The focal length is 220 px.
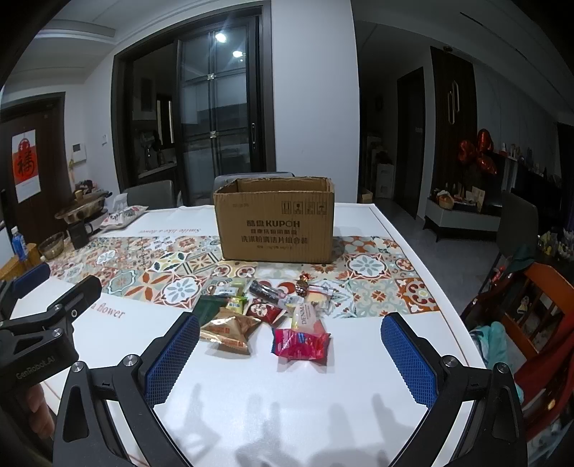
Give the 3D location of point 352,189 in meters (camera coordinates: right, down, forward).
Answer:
(0.457, -0.424, 1.552)

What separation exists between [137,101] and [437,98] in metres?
3.530

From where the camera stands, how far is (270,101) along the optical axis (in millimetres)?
1287

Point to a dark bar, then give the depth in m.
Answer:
(267, 290), 0.356 m

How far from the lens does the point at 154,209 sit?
0.970 meters

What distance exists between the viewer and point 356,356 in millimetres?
256

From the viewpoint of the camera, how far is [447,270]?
5.234 ft

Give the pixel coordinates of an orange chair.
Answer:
(538,309)

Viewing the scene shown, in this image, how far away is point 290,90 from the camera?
1.240 m

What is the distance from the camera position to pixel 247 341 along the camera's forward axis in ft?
0.935

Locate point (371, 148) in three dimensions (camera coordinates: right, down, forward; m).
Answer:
(1.429, -1.735, 3.429)

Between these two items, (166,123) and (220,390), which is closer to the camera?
(220,390)

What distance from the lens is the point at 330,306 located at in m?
0.344

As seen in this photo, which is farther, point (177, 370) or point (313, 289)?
point (313, 289)

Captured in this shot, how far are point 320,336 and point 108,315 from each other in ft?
1.286

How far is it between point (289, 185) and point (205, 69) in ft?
5.273

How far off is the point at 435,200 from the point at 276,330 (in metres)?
2.513

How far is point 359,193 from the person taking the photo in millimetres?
1583

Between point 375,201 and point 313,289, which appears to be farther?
point 375,201

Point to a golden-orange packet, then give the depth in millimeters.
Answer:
(230, 329), 263 millimeters

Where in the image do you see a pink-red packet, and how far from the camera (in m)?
[301,343], 0.252 m
